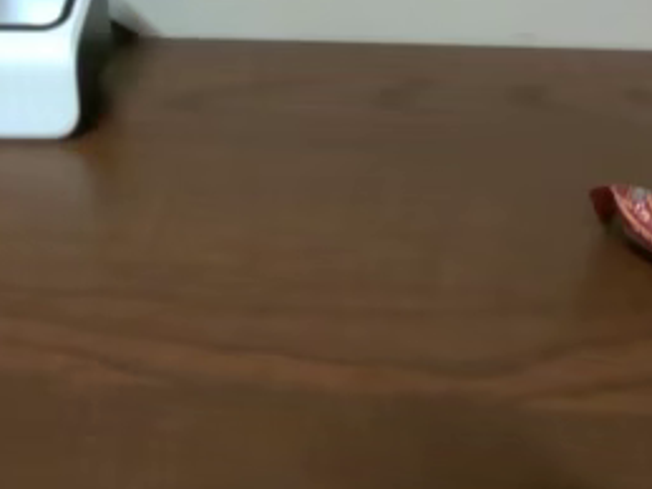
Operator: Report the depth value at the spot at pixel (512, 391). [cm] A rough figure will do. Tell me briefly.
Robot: Around 33 centimetres.
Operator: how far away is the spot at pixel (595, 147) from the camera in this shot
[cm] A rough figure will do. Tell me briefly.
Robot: Somewhere near 49 centimetres.
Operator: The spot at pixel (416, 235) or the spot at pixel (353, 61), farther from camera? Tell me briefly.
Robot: I think the spot at pixel (353, 61).
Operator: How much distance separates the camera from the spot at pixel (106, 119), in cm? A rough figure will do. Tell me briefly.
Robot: 51 centimetres, roughly.
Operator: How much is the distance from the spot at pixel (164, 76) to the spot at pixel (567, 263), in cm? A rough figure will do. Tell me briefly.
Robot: It's about 31 centimetres.
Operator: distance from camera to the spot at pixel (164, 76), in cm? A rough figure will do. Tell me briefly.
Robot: I'd estimate 56 centimetres.
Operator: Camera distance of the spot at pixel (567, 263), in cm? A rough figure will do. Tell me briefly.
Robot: 40 centimetres from the camera.
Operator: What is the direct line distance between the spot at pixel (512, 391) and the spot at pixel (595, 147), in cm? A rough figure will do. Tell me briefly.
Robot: Approximately 21 centimetres.
